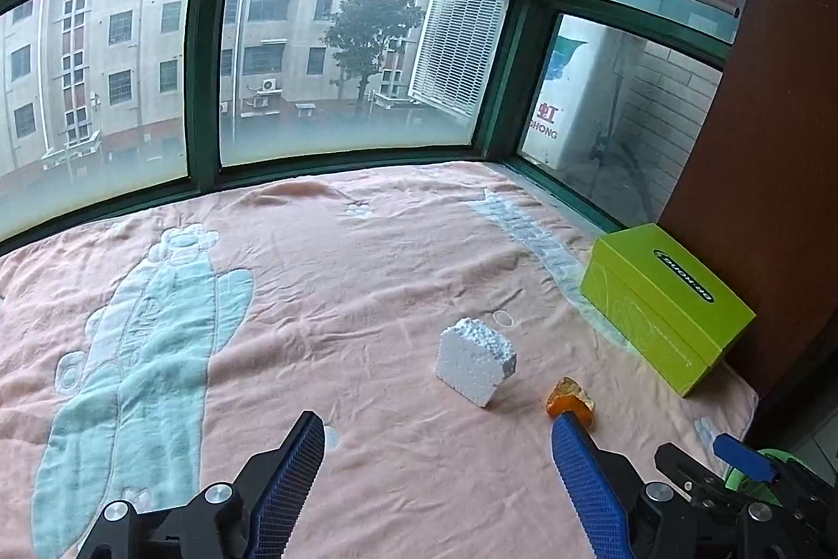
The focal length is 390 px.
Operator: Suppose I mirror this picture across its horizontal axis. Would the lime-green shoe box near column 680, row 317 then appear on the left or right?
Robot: right
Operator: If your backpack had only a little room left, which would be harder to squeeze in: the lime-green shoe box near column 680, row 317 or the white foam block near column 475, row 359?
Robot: the lime-green shoe box
